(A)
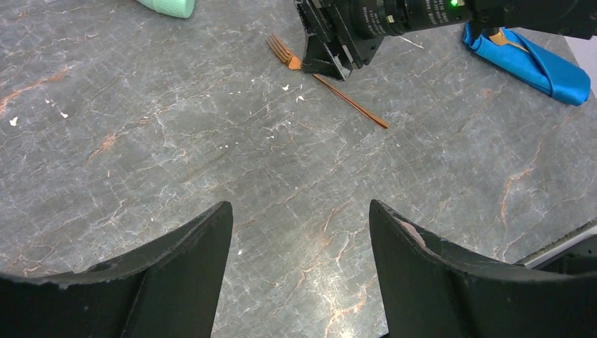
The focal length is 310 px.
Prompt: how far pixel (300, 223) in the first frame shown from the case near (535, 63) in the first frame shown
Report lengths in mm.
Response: 510mm

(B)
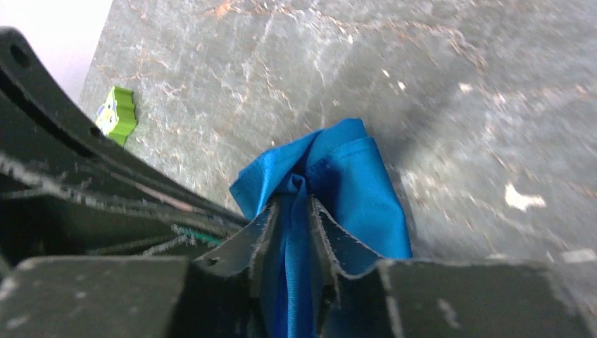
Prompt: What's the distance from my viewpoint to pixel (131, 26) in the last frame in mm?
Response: 353mm

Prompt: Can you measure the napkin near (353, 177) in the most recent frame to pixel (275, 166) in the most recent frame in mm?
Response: 33mm

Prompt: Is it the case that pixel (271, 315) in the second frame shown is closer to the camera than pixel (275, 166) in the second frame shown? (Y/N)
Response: Y

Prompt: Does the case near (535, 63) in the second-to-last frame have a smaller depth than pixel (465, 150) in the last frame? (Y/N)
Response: N

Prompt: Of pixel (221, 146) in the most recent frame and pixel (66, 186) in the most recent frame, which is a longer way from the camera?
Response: pixel (221, 146) in the most recent frame

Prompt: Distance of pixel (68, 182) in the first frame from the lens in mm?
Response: 332mm

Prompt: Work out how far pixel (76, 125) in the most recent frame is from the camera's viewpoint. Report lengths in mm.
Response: 106mm

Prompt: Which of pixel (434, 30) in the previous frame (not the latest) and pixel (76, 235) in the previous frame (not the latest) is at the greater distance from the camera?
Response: pixel (434, 30) in the previous frame (not the latest)

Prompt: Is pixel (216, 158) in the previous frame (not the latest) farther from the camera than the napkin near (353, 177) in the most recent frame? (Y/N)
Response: Y

